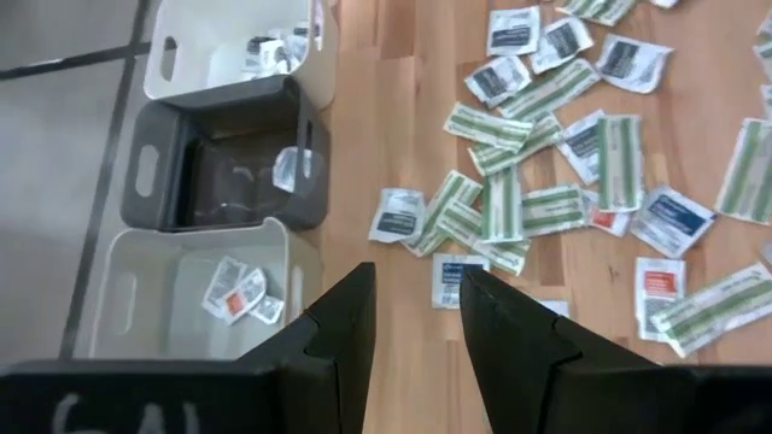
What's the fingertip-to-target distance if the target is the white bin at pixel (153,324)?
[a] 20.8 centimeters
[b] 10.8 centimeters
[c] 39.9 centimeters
c
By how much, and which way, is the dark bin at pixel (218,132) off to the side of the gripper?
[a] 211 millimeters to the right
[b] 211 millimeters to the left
b
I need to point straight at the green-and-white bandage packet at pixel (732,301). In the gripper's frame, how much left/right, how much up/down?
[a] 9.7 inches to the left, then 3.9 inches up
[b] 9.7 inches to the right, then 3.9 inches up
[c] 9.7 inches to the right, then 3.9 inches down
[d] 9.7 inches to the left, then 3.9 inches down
c
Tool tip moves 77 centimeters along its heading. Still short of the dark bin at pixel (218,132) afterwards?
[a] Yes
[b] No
b
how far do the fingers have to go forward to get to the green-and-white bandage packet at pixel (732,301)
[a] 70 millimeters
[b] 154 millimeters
b
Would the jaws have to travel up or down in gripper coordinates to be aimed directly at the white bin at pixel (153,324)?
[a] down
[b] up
a
